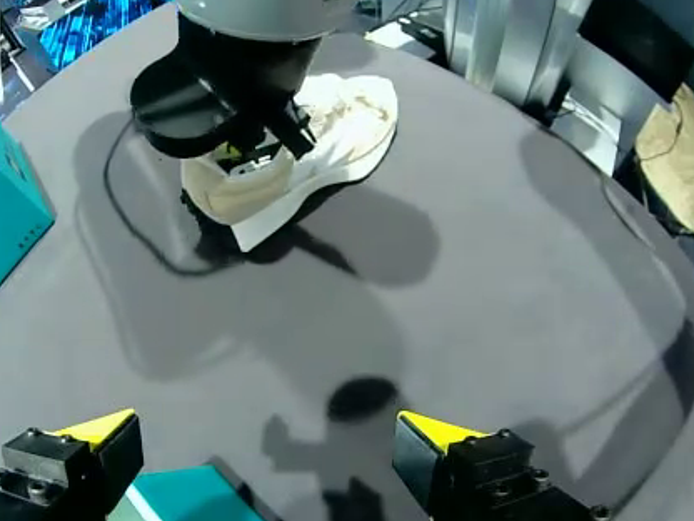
Is the camera closer to pixel [99, 278] than to pixel [432, 47]? (Y/N) Answer: Y.
Could you estimate how far pixel [97, 371] is from the camera? Roughly is fine. Answer: 29 centimeters.
Check whether pixel [546, 141] lies at a greater depth than pixel [324, 326]. (Y/N) Answer: Y.
At what distance from the camera does pixel [119, 129] appear? Roughly is fine. Answer: 47 centimeters.
